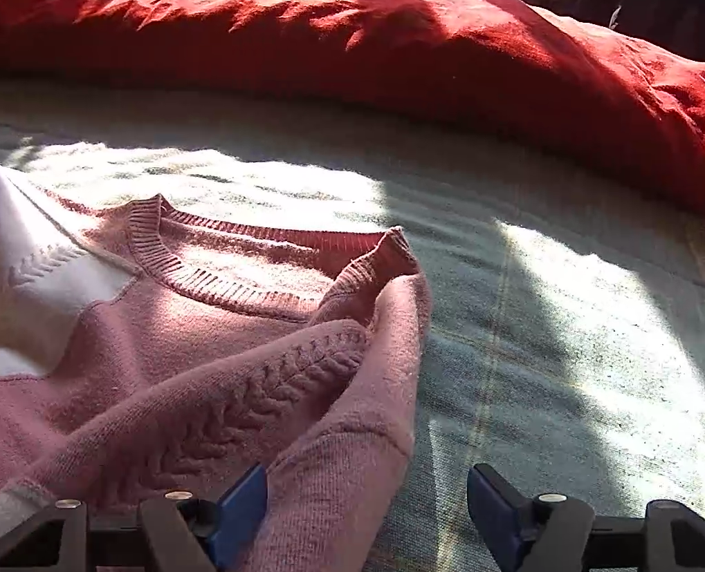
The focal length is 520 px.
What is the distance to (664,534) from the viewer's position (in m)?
0.069

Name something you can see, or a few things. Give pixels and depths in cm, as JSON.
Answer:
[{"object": "pink sleeve", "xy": [317, 501], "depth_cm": 16.0}]

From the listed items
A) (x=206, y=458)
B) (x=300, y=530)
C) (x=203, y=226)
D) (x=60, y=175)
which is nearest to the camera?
(x=300, y=530)

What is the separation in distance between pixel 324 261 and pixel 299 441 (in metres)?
0.182

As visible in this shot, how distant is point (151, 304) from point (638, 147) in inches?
20.97

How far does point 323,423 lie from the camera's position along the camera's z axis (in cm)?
19.4

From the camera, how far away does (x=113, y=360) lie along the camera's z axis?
0.859ft

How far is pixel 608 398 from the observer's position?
0.976ft

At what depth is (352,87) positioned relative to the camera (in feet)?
1.907

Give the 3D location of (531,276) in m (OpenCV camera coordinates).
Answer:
(0.137, -0.009, 0.381)

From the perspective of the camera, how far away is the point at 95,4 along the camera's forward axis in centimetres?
66.4

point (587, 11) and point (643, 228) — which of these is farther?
point (587, 11)

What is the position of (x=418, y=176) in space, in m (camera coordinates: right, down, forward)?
(0.062, -0.107, 0.489)

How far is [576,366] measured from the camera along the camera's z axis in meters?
0.317

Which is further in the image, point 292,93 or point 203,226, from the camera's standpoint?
point 292,93

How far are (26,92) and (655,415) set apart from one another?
0.899 m

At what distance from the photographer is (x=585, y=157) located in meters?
0.552

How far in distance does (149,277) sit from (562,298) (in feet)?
0.972
